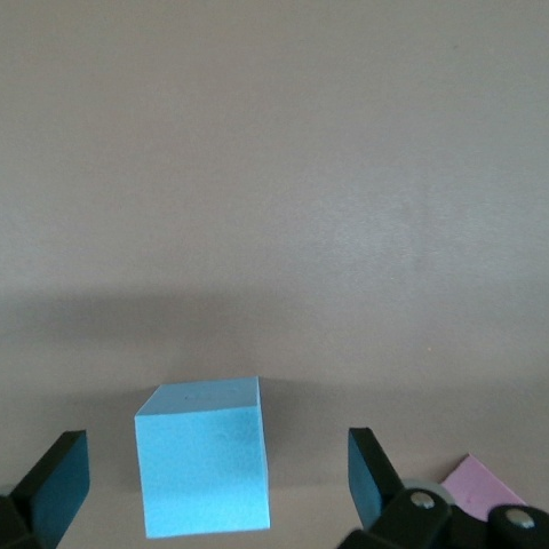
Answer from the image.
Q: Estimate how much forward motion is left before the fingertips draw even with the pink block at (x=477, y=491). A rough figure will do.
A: 3 inches.
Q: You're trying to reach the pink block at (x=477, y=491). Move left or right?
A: Right.
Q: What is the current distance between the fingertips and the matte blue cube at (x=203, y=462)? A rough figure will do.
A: 2 inches.
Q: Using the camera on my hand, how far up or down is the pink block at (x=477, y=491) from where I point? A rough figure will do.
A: Down by 3 inches.
